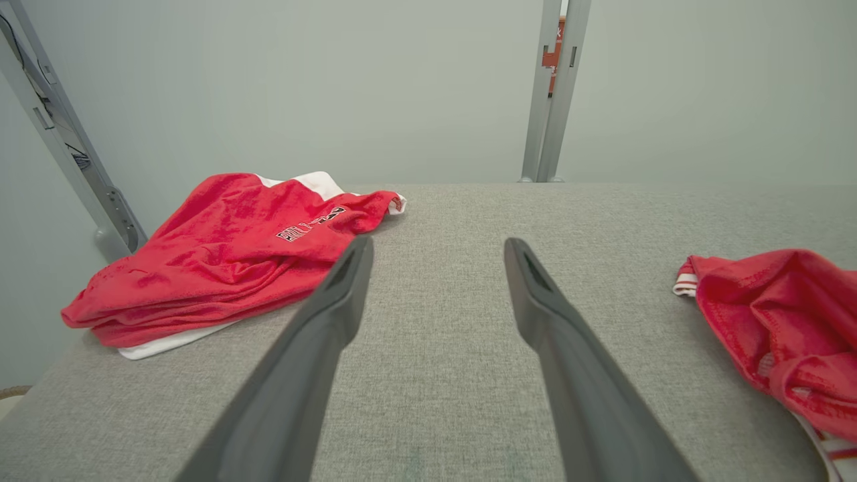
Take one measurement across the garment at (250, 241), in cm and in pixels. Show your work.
Real size: about 24.1 cm
Endpoints: (122, 352), (328, 175)
Apparent size = sqrt((328 - 122)^2 + (352 - 175)^2) = 272 px
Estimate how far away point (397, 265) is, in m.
0.28
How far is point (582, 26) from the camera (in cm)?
57.0
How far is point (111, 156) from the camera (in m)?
0.71
